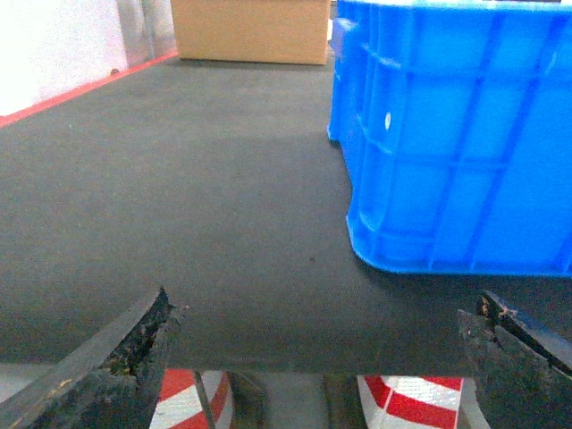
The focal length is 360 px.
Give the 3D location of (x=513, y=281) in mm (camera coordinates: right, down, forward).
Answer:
(158, 43, 260)

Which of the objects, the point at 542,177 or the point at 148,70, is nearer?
the point at 542,177

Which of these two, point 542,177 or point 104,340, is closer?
point 104,340

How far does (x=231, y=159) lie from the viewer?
449mm

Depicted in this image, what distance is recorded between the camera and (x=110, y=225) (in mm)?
317

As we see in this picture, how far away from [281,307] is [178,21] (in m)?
1.14

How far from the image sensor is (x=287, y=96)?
76.4 centimetres

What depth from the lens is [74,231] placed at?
30.8 centimetres

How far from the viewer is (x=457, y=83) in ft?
0.64

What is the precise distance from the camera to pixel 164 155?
45.5 centimetres

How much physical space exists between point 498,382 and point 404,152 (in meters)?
0.16

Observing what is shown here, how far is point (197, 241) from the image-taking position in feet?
0.98

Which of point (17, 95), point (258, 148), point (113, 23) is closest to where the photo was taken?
point (258, 148)

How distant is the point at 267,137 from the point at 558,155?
0.38 m

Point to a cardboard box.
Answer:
(249, 30)

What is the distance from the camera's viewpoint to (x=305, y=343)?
0.23 meters

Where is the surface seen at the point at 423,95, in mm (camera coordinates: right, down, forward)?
(72, -72, 201)

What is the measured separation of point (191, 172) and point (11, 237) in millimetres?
178
